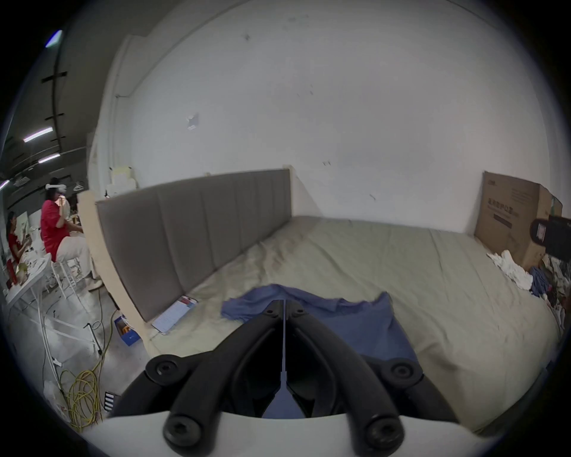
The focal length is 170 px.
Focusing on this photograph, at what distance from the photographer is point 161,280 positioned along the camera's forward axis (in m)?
0.374

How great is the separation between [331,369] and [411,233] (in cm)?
108.4

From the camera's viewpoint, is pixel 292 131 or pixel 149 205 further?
pixel 292 131

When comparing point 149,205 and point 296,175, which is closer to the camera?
point 149,205

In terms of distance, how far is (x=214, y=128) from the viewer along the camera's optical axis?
1326 mm

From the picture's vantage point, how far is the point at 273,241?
2.726 ft

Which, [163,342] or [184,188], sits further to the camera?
[184,188]

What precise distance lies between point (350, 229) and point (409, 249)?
36.3 cm

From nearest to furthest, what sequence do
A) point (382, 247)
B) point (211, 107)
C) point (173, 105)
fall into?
point (382, 247) < point (211, 107) < point (173, 105)

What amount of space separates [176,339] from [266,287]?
304mm

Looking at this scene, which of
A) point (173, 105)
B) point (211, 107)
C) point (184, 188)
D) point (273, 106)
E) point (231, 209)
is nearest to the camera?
point (184, 188)

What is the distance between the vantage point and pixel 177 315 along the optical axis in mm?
373

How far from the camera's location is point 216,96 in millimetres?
1193

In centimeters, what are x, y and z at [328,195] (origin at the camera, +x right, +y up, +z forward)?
(30.8, 24.2, 117.5)

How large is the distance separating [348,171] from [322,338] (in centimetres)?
116.5

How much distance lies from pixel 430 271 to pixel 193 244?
863 millimetres

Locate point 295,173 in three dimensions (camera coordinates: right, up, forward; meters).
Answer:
(0.072, 0.417, 1.215)

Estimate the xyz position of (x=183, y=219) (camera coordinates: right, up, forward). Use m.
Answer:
(-0.298, 0.029, 0.436)

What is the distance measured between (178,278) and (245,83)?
1.534 meters

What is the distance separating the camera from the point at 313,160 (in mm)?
1129

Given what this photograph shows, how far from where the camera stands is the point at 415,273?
49.3cm

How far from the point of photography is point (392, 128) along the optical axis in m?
0.830

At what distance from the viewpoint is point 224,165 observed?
1.426 metres
